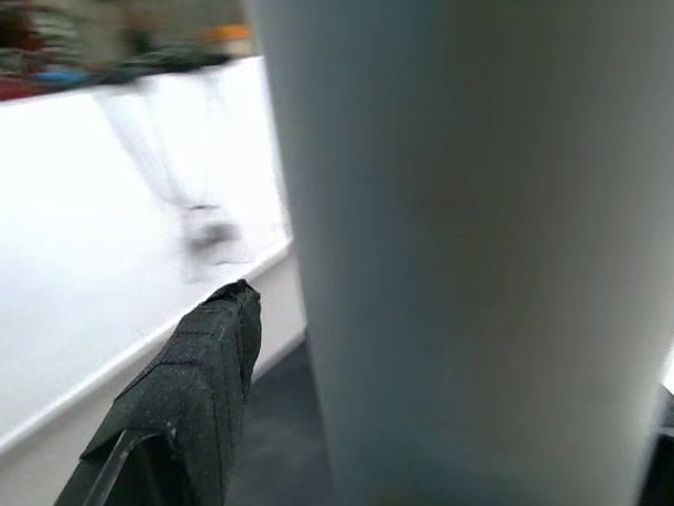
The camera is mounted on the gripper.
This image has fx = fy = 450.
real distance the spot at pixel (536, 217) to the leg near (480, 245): 0.7 cm
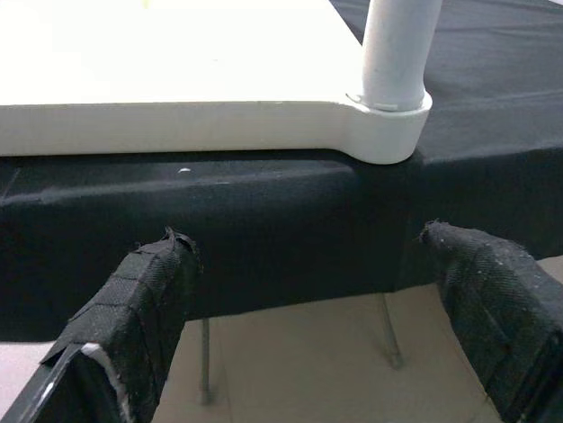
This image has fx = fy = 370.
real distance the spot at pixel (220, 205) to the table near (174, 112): 5.9 cm
